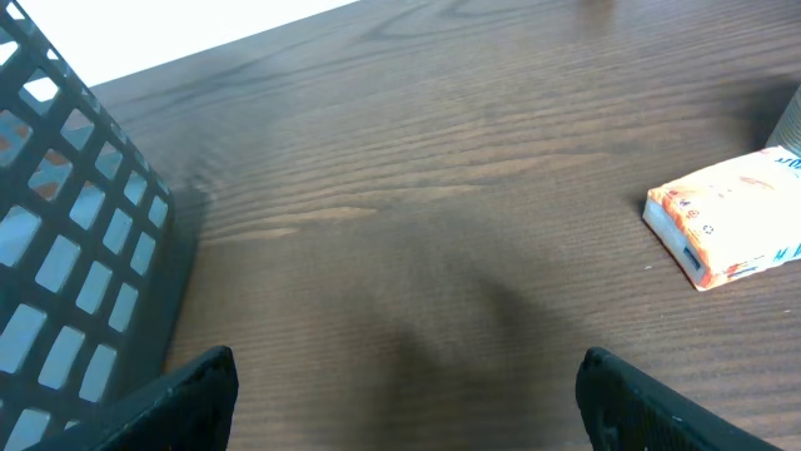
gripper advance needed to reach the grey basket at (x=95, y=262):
4.3 in
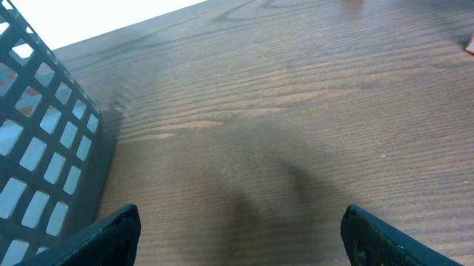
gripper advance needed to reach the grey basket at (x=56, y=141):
4.4 in
